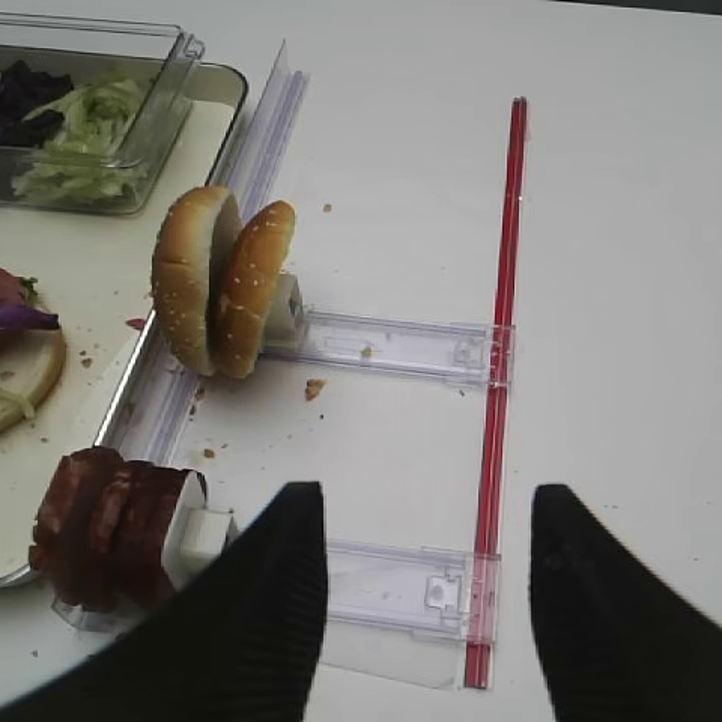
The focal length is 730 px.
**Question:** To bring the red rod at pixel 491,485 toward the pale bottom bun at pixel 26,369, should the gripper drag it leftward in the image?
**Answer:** yes

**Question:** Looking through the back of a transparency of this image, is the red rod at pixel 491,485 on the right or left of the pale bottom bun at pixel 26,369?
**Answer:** left

